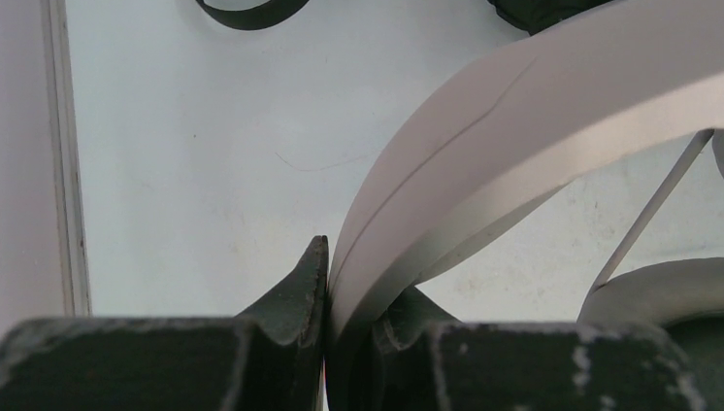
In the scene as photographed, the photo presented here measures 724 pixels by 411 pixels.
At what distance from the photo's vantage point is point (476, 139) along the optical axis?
74 millimetres

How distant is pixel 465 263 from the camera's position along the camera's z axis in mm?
395

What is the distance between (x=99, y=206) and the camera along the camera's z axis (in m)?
0.45

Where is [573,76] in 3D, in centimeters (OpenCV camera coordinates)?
(3.4, -2.1, 6.7)

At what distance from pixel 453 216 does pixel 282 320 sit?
3.6 centimetres

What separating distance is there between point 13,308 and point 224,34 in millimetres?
368

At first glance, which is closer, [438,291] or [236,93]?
[438,291]

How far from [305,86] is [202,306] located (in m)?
0.25

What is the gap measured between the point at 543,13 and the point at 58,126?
0.54 m

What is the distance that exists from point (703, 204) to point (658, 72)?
1.330 ft

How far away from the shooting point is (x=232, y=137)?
0.43 m

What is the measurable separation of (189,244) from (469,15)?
36.8 cm

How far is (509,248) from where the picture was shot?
39.0cm

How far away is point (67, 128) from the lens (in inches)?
18.94

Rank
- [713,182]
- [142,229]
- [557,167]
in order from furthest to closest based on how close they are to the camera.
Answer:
[142,229] > [713,182] > [557,167]

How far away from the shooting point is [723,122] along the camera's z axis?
5.7 centimetres

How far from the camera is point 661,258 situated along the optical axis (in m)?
0.37

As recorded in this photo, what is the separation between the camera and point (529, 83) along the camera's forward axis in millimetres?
73

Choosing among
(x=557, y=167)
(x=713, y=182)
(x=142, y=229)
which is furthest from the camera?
(x=142, y=229)

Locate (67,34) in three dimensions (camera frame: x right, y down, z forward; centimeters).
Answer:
(-34.8, -20.2, 47.7)

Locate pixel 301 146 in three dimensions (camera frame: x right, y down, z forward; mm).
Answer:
(-62, -61, 424)

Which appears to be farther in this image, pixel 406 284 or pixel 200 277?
pixel 200 277

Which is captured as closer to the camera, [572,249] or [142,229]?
[572,249]
